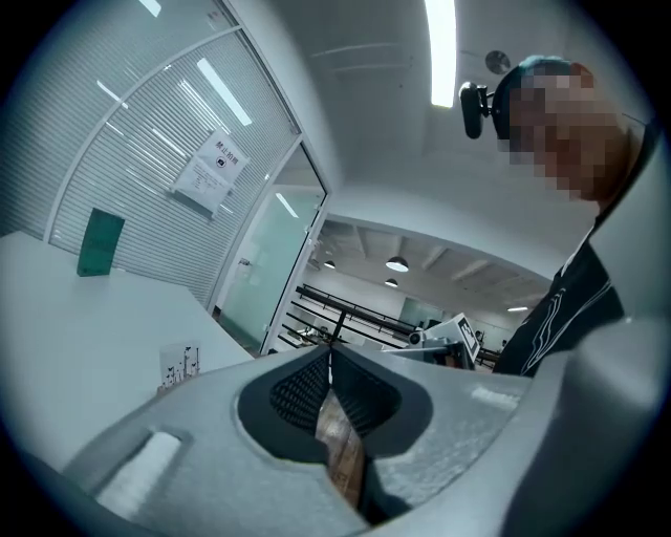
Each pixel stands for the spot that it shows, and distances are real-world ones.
Q1. I want to know how far pixel (x=318, y=156) is from pixel (x=365, y=185).
A1. 90 cm

Q2. I want to know how far pixel (x=256, y=203) is from pixel (x=280, y=148).
A2. 56 cm

Q3. I want to know how far pixel (x=261, y=262) is from pixel (x=288, y=252).
A3. 44 cm

Q4. I want to know how far pixel (x=280, y=148) is from the camera.
A4. 117 cm

Q5. Guess how far pixel (x=261, y=262) is from the lens.
A5. 209 cm

